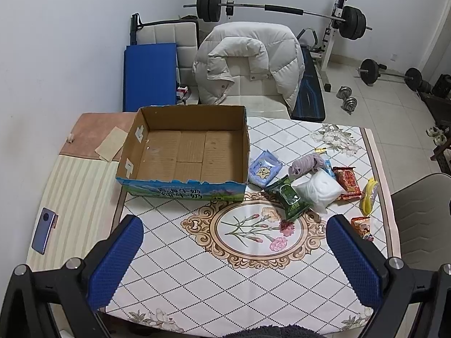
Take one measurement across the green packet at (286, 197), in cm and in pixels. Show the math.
True span ~ 10.4 cm
Edges: (275, 181), (299, 215)
Span in pixels = sqrt((299 - 275)**2 + (215 - 181)**2) = 42 px
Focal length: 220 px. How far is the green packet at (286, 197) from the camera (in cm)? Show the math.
Depth = focal length * true span / span in pixels = 220 * 10.4 / 42 = 54.5 cm
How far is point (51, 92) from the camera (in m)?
0.511
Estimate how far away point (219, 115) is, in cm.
58.6
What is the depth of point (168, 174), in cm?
55.4
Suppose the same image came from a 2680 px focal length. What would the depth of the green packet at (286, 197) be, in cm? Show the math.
Depth = focal length * true span / span in pixels = 2680 * 10.4 / 42 = 663.6 cm
